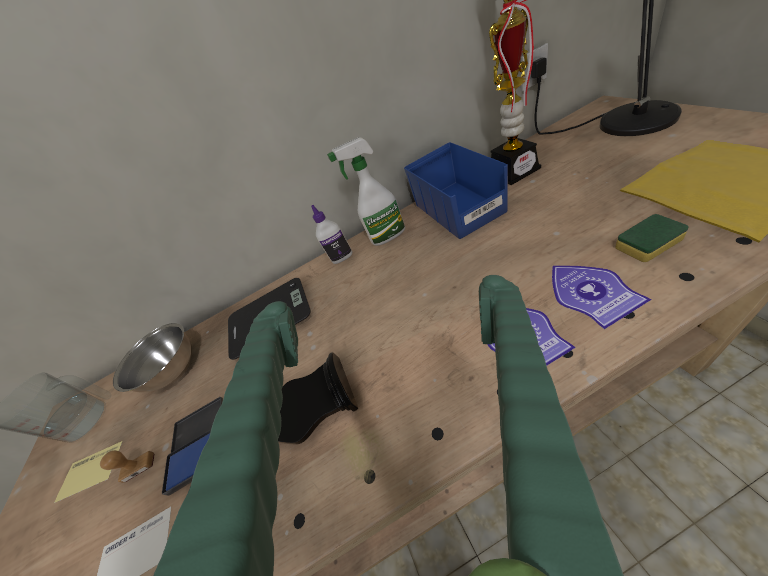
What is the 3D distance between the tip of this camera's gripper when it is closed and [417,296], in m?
0.425

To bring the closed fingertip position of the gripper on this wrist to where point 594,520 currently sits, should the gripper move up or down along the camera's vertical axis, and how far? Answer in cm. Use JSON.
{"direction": "down", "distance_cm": 2.6}

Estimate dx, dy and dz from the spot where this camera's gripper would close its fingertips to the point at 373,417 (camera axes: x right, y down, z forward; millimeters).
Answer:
(-19, 201, 272)

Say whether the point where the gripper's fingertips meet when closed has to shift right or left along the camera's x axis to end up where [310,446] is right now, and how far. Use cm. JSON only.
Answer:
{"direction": "left", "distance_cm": 12.7}

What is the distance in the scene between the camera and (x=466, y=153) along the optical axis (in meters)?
0.769

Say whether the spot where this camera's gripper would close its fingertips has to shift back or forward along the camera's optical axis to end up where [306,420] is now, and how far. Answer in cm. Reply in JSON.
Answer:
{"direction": "forward", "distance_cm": 28.8}

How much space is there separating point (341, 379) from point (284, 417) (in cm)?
12.9

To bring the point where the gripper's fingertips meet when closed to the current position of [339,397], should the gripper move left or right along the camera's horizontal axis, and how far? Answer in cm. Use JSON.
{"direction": "left", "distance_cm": 7.8}

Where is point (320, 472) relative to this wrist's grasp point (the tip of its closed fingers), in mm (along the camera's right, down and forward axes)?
(-103, 275, 241)

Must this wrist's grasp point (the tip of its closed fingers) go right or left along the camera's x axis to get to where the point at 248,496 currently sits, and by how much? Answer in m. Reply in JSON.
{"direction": "left", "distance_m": 0.036}

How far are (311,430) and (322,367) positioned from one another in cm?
11.4

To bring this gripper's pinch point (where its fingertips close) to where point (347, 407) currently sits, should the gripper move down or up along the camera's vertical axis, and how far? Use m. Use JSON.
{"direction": "down", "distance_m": 0.188}

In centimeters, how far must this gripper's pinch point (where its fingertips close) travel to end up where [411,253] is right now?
53.7

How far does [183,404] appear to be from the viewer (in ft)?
2.198

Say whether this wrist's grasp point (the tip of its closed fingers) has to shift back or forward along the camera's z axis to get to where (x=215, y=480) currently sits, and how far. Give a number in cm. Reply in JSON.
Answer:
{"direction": "back", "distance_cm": 15.2}

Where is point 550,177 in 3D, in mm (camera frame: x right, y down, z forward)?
(432, -287, 771)

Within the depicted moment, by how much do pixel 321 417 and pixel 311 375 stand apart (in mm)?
90

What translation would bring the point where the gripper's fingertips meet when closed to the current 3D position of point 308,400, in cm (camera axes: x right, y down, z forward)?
(-14.0, 18.7, 31.2)

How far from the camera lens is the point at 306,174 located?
2.468 ft

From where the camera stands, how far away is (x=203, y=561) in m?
0.060
